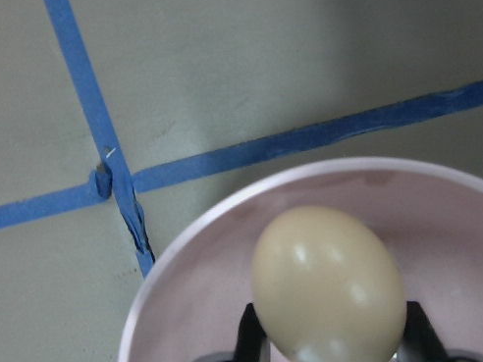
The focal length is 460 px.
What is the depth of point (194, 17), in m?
0.184
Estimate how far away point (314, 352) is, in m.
0.135
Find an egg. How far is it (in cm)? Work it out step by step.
Position in the image: (328, 292)
Endpoints: (252, 294), (404, 294)
Size in the image = 404 - 252 = 152 px
Physical size: about 4.8 cm
Distance from the camera = focal length * physical size / size in the image = 460 * 4.8 / 152 = 14.5 cm
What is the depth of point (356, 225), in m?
0.148
